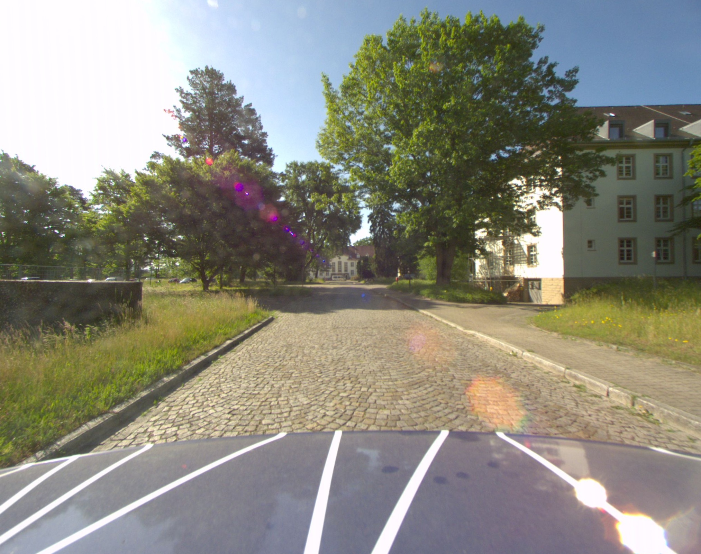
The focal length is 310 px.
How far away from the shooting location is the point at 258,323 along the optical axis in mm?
10159

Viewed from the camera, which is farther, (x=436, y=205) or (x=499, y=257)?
(x=499, y=257)

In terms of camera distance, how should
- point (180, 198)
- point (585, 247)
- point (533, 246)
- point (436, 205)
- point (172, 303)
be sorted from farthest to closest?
point (533, 246) > point (585, 247) > point (180, 198) > point (436, 205) > point (172, 303)

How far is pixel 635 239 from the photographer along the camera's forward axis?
26.8 metres

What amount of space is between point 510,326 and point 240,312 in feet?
29.5

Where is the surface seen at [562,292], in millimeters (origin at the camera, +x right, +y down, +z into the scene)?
(17538, 1265, 26882)

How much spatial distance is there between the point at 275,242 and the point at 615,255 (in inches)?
1083

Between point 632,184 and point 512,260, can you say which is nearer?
point 632,184

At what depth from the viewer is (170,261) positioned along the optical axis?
2747cm

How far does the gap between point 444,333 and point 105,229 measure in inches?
872

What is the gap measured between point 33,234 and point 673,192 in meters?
51.0

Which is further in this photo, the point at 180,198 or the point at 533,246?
the point at 533,246

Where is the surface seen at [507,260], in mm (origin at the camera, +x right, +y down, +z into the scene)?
(17361, -1795, 35789)

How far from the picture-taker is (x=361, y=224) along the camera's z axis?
7346cm

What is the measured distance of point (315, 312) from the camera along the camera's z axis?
14.2 metres

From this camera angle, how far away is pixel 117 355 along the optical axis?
498 centimetres

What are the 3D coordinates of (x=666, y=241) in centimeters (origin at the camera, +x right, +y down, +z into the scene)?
(2683, -307, 2785)

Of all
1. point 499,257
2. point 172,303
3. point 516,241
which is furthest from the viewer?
point 499,257

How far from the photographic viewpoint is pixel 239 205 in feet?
77.7

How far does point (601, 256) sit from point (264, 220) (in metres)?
27.2

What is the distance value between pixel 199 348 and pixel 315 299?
15.6 meters

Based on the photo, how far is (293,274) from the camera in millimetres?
76179

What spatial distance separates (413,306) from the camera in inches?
640
